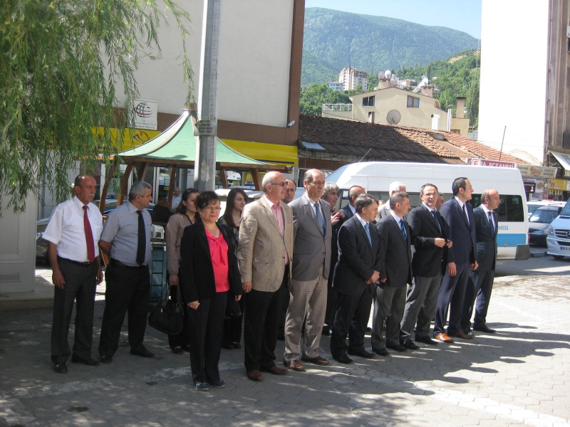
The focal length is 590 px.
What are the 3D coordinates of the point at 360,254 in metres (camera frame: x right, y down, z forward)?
(0.82, 0.45, 6.49)

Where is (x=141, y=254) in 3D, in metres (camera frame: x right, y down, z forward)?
(-1.51, 0.43, 6.23)

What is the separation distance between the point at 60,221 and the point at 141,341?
5.31 feet

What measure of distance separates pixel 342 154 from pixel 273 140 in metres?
4.07

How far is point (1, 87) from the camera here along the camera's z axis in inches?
203

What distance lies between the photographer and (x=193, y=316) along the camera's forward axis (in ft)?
17.5

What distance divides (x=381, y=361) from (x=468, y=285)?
2.24 metres

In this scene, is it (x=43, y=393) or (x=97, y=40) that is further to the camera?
(x=97, y=40)

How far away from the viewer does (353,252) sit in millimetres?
6422

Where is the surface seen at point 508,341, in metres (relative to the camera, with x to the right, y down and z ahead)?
(2.95, 1.70, 7.85)

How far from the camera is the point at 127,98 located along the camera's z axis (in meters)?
6.82

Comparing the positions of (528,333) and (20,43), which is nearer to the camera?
(20,43)

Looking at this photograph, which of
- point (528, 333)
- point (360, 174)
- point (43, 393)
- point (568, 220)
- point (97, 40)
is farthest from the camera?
point (568, 220)

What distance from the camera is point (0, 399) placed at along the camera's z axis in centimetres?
495

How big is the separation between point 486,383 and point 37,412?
13.7ft

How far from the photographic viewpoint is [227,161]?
10.6 metres

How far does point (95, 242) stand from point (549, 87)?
3682 centimetres

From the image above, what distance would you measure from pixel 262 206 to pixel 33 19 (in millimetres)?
2671

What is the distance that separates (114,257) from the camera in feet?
20.3

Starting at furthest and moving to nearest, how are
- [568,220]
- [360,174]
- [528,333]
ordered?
[568,220]
[360,174]
[528,333]

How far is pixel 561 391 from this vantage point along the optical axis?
5816 millimetres

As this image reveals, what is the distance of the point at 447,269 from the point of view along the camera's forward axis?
7.65m

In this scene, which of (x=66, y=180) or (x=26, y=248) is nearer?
(x=66, y=180)
